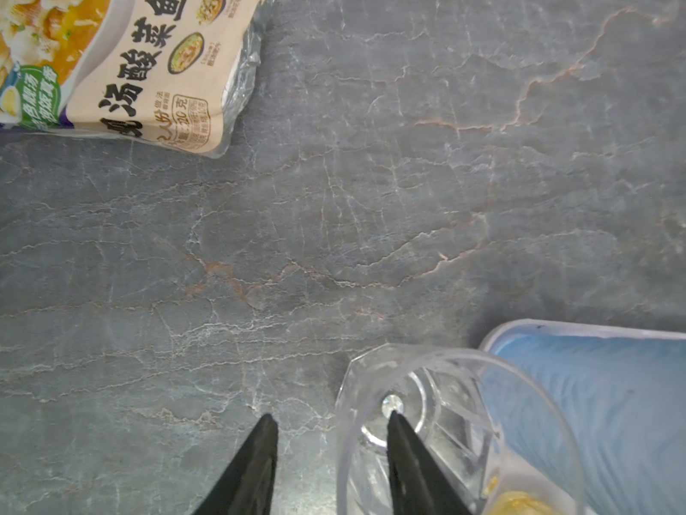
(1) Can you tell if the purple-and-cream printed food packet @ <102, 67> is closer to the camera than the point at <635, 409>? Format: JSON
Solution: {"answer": false}
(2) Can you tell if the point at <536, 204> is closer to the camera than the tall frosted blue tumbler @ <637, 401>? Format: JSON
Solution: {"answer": false}
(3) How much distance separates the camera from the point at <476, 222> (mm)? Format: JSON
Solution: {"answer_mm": 205}
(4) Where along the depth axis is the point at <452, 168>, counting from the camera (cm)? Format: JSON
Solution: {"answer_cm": 20.9}
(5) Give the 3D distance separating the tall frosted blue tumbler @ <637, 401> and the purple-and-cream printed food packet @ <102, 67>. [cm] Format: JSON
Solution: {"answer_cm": 28.6}
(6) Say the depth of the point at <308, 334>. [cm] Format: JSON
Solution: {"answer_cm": 18.0}
